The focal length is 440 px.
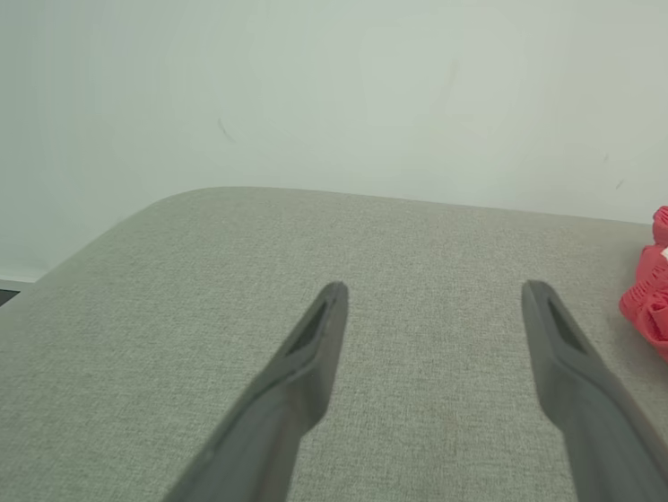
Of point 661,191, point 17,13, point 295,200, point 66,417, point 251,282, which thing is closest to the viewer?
point 66,417

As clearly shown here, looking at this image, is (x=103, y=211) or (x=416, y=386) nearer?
(x=416, y=386)

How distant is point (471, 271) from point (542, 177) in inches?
14.36

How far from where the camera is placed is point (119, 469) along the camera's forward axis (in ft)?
0.72

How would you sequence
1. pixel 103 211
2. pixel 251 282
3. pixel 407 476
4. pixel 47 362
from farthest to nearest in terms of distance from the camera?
pixel 103 211
pixel 251 282
pixel 47 362
pixel 407 476

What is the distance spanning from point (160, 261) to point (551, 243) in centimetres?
33.9

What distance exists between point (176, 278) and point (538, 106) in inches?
19.88

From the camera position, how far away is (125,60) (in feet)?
2.26

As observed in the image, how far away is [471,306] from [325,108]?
44.0 centimetres

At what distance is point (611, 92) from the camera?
1.779 ft

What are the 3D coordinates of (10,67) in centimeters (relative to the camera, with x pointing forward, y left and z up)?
(73.2, 45.9, 26.2)

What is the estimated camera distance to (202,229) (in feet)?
1.43

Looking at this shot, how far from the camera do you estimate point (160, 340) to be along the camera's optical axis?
29.6cm

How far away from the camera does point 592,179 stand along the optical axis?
23.29 inches

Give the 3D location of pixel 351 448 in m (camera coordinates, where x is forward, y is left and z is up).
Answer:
(0.213, -0.008, -0.098)

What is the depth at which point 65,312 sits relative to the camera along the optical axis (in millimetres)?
338

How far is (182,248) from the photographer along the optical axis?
1.328 ft

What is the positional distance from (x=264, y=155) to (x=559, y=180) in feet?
1.46

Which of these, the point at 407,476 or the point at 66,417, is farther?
the point at 66,417

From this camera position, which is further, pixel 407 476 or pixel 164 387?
pixel 164 387

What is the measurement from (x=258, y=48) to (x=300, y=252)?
38.3 centimetres

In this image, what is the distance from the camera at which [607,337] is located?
0.840 ft

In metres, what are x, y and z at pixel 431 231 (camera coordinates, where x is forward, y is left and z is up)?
(0.406, -0.093, 0.019)
